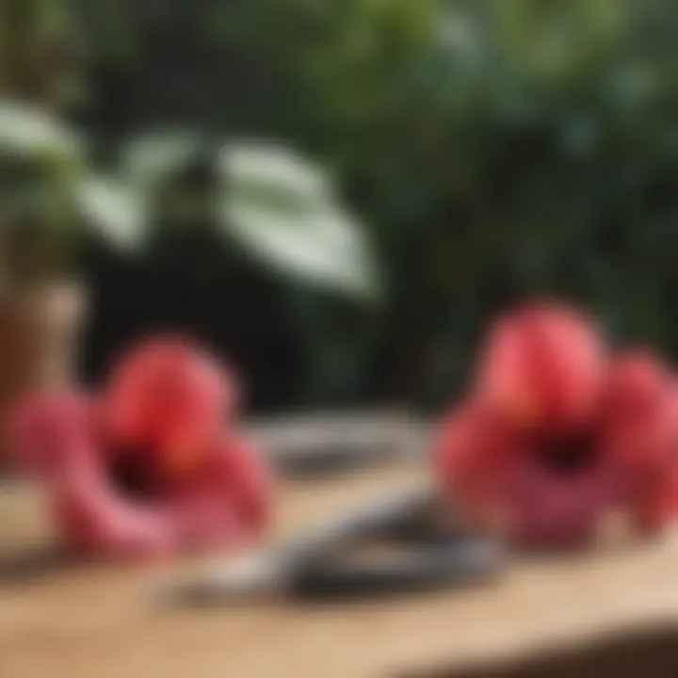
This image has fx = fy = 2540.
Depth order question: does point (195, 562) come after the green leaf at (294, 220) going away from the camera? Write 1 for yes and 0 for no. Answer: 0
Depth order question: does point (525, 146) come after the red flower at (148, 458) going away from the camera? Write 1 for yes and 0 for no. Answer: 1
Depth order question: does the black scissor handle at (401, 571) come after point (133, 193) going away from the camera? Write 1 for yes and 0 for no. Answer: 0
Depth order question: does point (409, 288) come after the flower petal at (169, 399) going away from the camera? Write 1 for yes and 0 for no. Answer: 1
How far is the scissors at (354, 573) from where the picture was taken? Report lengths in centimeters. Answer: About 111 centimeters from the camera.
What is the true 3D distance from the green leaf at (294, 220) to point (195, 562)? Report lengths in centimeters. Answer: About 30 centimeters apart.
